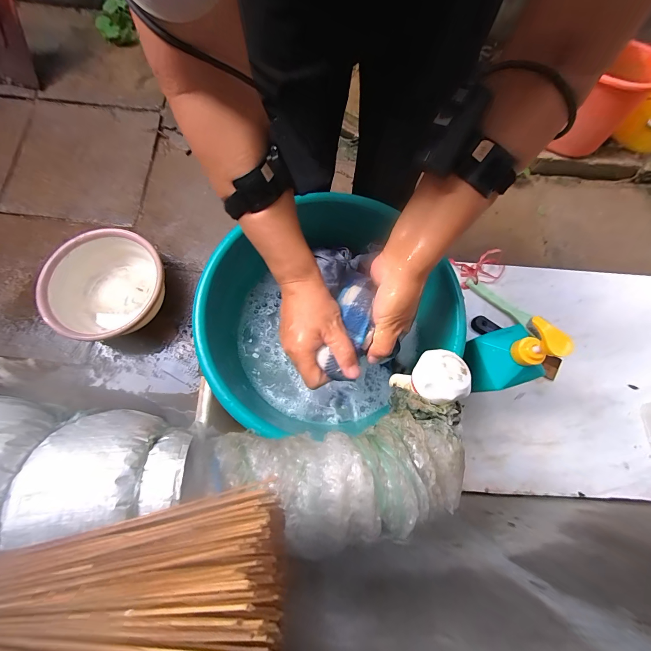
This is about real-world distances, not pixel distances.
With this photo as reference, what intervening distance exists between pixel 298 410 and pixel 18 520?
0.327 meters

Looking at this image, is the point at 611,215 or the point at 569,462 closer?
the point at 569,462

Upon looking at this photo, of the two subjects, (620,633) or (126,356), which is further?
(126,356)

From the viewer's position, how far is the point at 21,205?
1.160m

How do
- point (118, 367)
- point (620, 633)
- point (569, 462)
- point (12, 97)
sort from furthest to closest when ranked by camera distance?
point (12, 97) > point (118, 367) > point (569, 462) > point (620, 633)

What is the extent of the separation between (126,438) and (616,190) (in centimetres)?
176.5

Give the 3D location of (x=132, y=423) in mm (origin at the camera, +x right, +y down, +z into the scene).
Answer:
(-130, 66, 206)

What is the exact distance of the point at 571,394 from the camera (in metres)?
0.611

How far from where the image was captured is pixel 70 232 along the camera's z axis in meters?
1.126

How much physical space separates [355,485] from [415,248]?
0.229 m

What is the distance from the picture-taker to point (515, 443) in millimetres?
598

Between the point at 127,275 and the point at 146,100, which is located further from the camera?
the point at 146,100

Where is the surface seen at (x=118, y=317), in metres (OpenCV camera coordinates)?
(-0.688, -0.028, 1.016)

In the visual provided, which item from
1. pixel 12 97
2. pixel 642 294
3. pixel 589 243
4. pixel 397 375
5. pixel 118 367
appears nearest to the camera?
pixel 397 375

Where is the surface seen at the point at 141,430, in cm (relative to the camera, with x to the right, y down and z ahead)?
(-12.1, 7.0, 20.2)

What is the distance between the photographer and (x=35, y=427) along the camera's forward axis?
7.62 inches

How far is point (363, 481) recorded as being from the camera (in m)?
0.208

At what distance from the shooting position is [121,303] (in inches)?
40.35

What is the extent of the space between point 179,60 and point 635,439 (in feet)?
2.961

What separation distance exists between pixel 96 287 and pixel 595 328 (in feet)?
4.471

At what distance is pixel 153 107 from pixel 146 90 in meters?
0.090

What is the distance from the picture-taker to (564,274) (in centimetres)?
67.5

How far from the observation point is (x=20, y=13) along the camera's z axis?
1.237 meters
